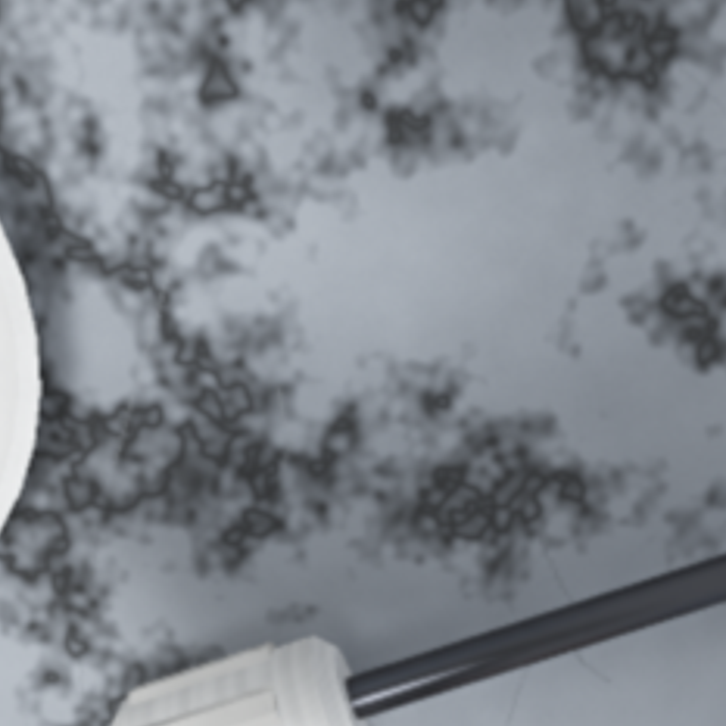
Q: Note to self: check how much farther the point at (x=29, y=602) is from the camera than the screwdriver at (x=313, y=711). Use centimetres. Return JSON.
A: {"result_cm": 2.4}
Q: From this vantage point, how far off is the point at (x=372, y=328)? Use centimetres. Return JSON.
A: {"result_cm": 16.8}
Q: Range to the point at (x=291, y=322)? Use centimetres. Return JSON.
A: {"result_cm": 16.8}
